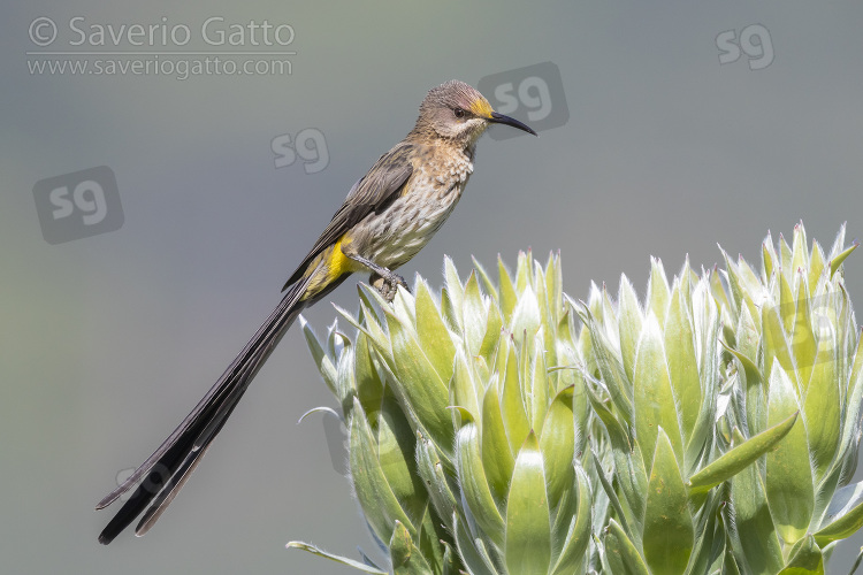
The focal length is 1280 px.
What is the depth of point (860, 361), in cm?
41.2
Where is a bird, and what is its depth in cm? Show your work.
Position in the image: (330, 260)
Edge pixels: (102, 543), (482, 98)
Span in the image = √((482 − 102)² + (543 − 98)²) = 585 px
Physical span ≈ 30.0 cm
Depth = focal length × physical span ÷ span in the image = 1280 × 30.0 ÷ 585 = 65.6 cm
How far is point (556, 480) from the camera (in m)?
0.397
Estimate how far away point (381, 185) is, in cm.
66.8
